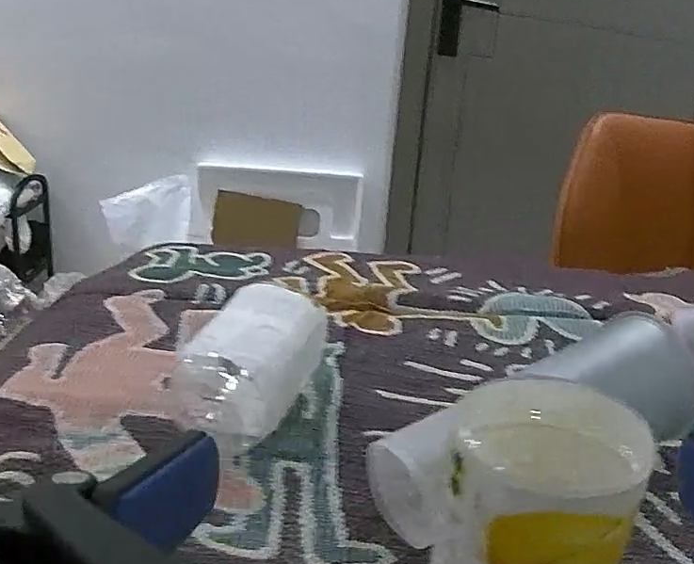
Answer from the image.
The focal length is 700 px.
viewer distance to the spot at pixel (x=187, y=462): 0.13 metres
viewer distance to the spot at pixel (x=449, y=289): 0.63 metres
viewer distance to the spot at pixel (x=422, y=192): 1.90 metres
